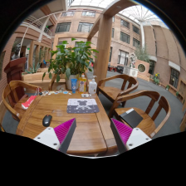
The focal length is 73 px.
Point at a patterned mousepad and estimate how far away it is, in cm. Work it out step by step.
Position in the image: (82, 105)
Edges: (67, 106), (97, 106)
Span in the image = 97 - 67 = 30 px
Actual span: about 25.2 cm
Distance = focal length * actual span / span in the image = 73 * 25.2 / 30 = 61.3 cm
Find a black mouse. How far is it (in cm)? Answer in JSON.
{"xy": [46, 120], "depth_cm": 35.6}
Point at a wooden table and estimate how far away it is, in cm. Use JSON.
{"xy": [83, 124], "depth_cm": 42.0}
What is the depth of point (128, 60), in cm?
691.1
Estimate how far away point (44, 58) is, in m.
5.124
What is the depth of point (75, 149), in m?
0.257
